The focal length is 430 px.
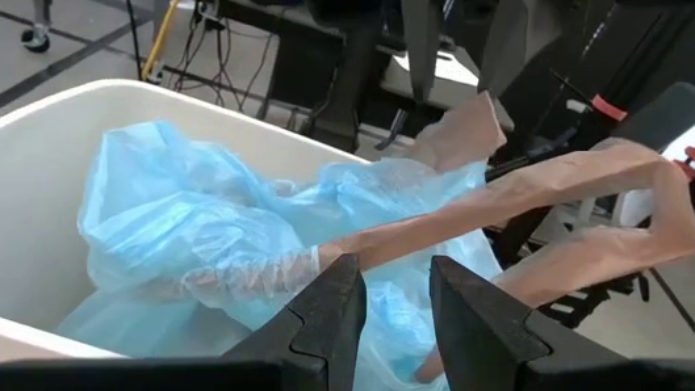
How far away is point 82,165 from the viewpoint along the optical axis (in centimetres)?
25.6

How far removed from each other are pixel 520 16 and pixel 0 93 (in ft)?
8.17

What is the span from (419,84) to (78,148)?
0.20 meters

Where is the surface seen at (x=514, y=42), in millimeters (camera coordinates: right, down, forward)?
(62, -57, 156)

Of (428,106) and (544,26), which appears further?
(428,106)

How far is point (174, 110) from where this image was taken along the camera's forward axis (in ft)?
0.92

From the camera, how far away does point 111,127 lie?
27.0 cm

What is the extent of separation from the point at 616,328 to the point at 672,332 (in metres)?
0.41

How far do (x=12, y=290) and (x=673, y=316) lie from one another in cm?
288.0

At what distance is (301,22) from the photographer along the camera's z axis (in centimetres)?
92.1

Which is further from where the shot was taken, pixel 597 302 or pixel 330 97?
pixel 597 302

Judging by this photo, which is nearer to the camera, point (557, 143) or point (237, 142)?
point (237, 142)

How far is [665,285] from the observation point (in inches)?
97.52

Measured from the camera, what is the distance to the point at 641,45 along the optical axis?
0.53 meters

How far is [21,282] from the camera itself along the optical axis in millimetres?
230

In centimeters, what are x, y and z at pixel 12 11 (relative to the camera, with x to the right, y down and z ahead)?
(-196.7, -108.5, 257.4)

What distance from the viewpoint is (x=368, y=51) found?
0.57 meters
